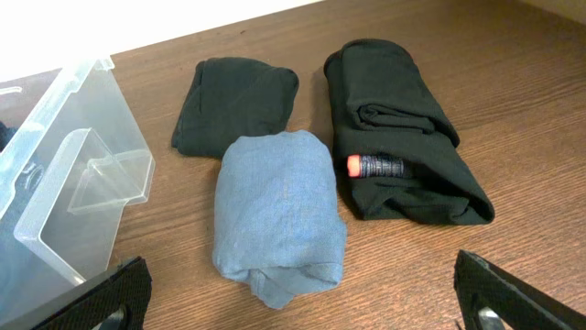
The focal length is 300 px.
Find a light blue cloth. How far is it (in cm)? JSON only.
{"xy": [279, 241], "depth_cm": 18.3}
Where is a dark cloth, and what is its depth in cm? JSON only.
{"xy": [389, 119], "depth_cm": 25.9}
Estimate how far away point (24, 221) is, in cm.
15.3
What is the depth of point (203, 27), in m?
0.56
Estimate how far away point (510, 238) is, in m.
0.23
